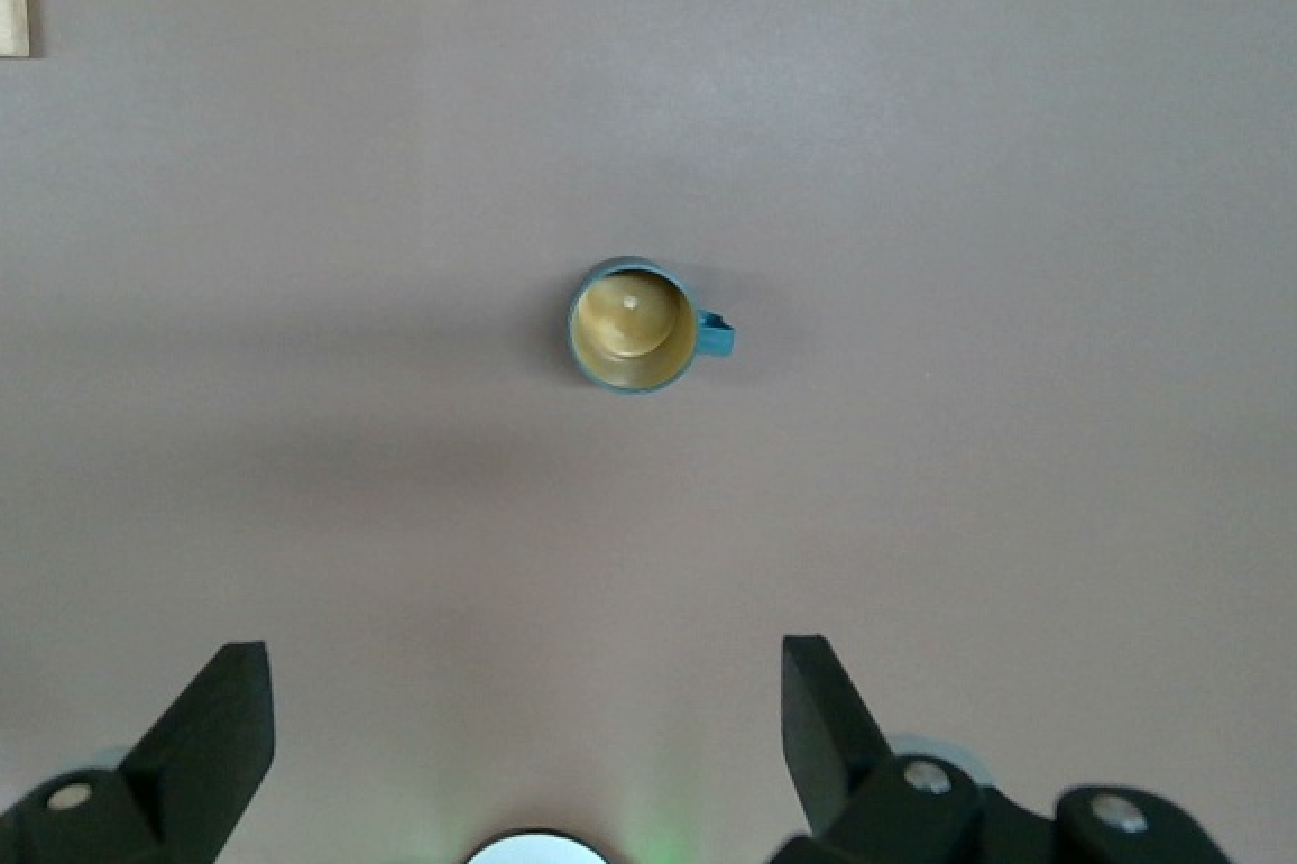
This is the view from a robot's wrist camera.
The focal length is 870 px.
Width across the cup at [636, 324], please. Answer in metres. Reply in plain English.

It's about 0.094 m across.

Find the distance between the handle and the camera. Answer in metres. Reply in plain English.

Depth: 0.601 m.

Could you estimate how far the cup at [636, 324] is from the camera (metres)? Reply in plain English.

Its depth is about 0.622 m.

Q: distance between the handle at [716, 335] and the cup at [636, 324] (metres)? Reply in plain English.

Roughly 0.059 m.

